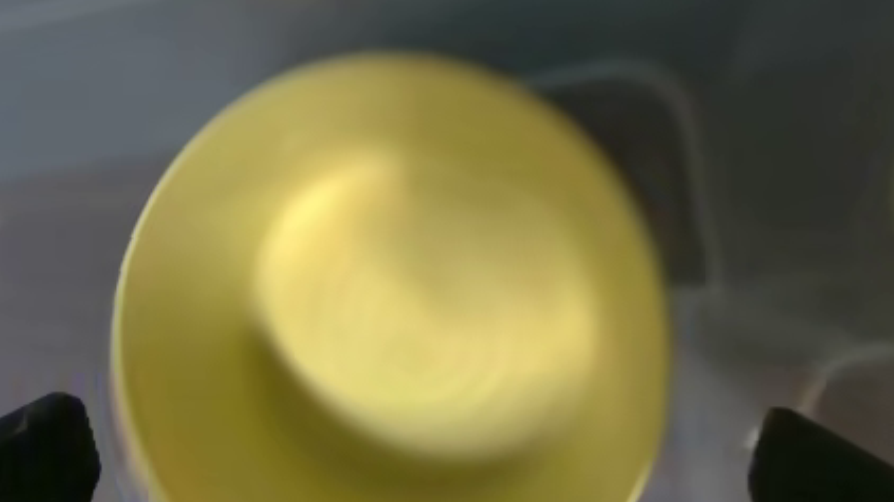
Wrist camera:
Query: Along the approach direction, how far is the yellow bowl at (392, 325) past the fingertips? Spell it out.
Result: Nine centimetres
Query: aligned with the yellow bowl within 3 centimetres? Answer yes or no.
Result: No
